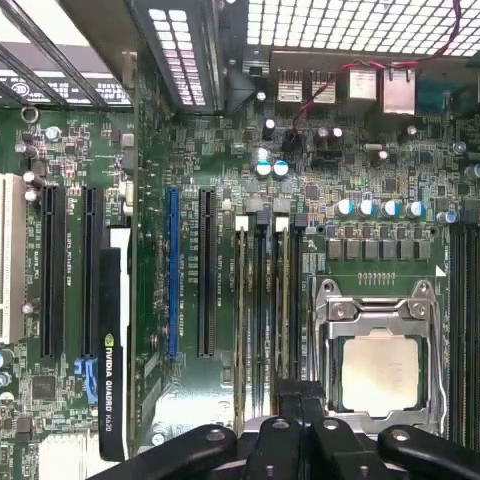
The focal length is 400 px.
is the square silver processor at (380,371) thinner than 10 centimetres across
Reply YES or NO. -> YES
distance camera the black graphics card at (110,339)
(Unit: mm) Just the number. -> 147
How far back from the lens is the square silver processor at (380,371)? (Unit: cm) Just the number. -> 21.8
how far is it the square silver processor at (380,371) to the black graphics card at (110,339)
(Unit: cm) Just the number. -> 14.4
